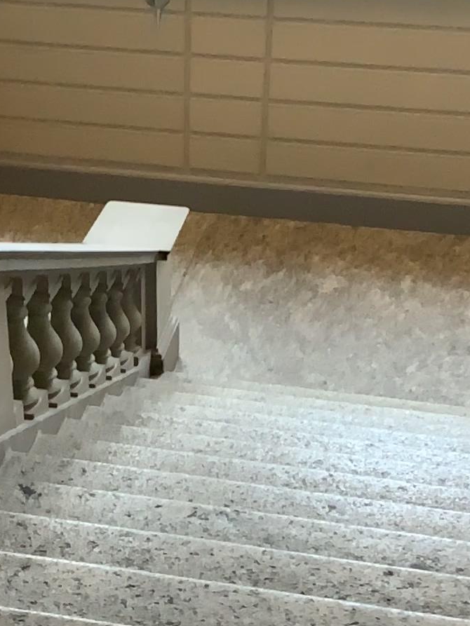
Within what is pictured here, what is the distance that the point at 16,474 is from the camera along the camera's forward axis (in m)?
3.64

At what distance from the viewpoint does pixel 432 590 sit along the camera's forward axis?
2.98m

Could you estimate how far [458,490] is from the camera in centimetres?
408

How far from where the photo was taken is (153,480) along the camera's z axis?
382cm

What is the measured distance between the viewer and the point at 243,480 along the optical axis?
397 cm

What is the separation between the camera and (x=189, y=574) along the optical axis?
9.40ft
